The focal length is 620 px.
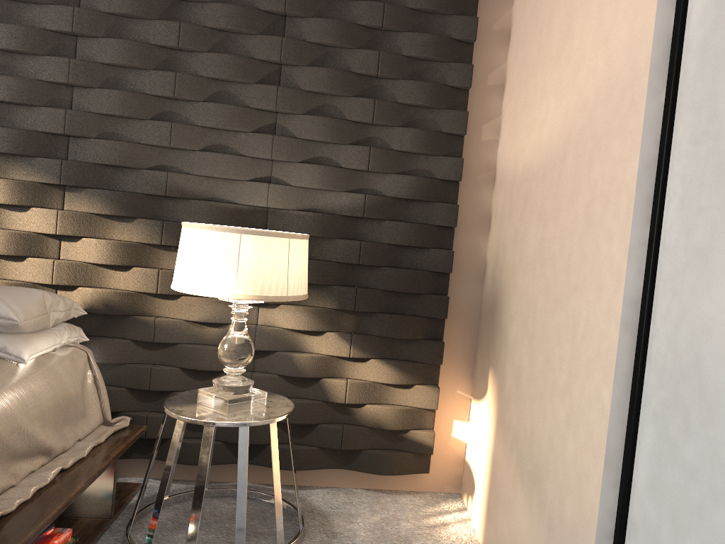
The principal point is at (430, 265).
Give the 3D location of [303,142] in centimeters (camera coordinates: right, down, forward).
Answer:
(-53, -52, 260)

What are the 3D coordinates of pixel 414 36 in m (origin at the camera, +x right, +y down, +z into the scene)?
(-0.07, -0.96, 2.62)

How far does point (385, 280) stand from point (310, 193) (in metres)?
0.48

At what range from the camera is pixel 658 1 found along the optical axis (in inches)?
51.4

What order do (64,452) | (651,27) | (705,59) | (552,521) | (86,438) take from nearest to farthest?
(705,59), (651,27), (552,521), (64,452), (86,438)

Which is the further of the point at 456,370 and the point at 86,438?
the point at 456,370

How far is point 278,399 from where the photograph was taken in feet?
7.69

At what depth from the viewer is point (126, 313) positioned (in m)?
2.53

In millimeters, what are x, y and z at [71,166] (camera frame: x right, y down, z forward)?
(-1424, -392, 2465)

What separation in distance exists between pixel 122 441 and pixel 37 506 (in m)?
0.56

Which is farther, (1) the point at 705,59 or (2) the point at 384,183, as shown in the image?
(2) the point at 384,183

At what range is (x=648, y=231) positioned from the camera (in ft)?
4.36

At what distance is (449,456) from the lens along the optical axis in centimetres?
282

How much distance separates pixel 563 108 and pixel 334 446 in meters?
1.68

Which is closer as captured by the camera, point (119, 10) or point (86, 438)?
point (86, 438)

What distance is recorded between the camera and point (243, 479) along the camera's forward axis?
204cm

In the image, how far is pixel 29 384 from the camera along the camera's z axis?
1.97m

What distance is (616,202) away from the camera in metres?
1.41

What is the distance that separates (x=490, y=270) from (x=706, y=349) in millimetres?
1601

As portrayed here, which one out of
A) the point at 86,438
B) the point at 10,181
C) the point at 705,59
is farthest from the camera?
the point at 10,181

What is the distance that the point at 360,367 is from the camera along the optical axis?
106 inches

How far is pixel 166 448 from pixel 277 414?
75cm

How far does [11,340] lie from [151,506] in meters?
0.79
